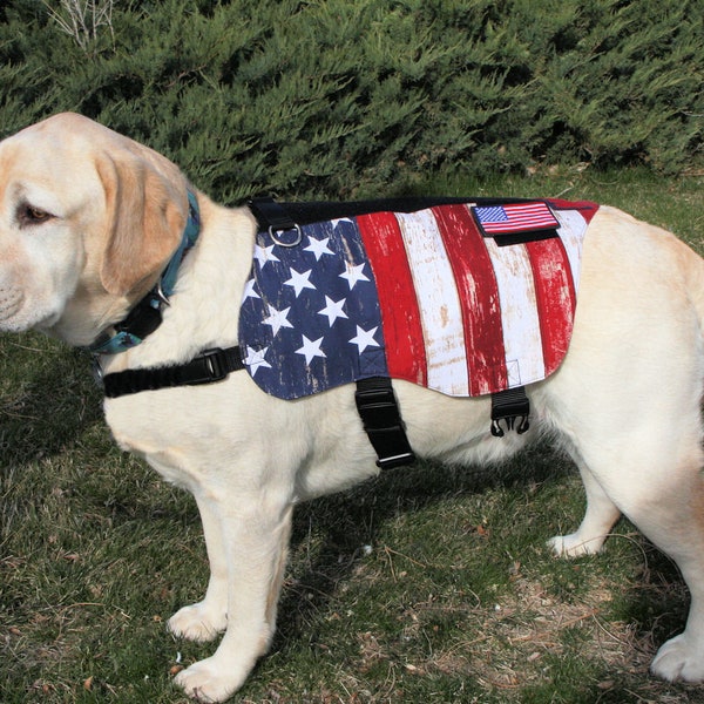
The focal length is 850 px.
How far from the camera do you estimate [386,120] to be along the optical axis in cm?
711

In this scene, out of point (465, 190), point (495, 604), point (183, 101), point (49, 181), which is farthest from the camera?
point (465, 190)

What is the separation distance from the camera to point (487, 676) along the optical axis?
10.1 ft

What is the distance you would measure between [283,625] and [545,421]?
1.28 meters

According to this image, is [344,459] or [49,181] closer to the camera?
[49,181]

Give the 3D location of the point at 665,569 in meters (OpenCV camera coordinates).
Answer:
(1.30, 0.90, 3.51)

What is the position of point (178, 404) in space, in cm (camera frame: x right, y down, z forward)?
(-51, 15, 247)

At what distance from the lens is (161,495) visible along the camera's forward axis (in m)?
3.91

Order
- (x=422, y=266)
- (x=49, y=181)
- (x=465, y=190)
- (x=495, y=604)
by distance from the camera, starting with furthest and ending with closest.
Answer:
(x=465, y=190) > (x=495, y=604) > (x=422, y=266) > (x=49, y=181)

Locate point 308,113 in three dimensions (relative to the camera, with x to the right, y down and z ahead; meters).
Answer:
(-0.34, -1.85, 6.56)

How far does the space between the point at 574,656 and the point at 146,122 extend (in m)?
4.65

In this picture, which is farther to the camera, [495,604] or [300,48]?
[300,48]

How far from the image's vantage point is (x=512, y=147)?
25.8ft

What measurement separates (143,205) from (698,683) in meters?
2.44

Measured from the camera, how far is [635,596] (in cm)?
341

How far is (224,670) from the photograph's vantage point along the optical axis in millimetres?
2877

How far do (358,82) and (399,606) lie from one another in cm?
501

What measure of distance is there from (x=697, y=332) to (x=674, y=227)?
4327 mm

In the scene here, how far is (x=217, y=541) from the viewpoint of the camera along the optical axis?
10.1 feet

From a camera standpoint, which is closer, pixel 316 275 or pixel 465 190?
pixel 316 275

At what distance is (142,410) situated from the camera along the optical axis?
2.50 metres

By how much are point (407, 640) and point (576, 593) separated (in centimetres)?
75

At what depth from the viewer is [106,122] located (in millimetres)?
5891
